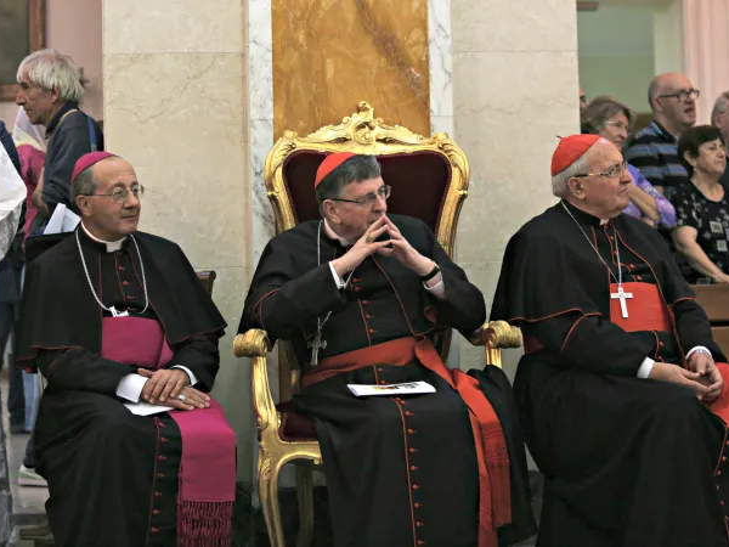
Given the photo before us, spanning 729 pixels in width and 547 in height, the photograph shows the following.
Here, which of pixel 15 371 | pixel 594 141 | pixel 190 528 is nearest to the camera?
pixel 190 528

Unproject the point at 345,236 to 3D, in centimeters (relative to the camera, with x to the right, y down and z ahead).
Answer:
(-7, -14, 854)

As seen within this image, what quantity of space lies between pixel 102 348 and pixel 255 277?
2.45ft

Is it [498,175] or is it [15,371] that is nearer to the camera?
[498,175]

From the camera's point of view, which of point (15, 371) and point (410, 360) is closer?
point (410, 360)

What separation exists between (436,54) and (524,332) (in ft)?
5.27

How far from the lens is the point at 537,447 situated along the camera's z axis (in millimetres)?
8239

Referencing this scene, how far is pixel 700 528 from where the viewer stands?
7.34 m

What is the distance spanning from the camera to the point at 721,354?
8337mm

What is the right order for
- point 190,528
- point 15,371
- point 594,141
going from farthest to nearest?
point 15,371, point 594,141, point 190,528

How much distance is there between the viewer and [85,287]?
8.16 metres

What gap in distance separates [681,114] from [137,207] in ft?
13.7

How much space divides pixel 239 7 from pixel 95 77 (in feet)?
31.7

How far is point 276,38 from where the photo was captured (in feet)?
31.2

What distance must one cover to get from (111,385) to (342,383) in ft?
2.78

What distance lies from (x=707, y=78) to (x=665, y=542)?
12.7 metres

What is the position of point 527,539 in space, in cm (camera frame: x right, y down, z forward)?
(60, 97, 836)

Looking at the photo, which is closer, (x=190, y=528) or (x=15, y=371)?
(x=190, y=528)

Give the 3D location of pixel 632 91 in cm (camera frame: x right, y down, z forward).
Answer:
(361, -245, 3078)

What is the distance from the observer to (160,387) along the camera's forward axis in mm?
7695

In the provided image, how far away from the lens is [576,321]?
821cm

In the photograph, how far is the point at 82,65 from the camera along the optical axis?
19592mm

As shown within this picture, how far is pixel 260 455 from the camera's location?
7.67 metres
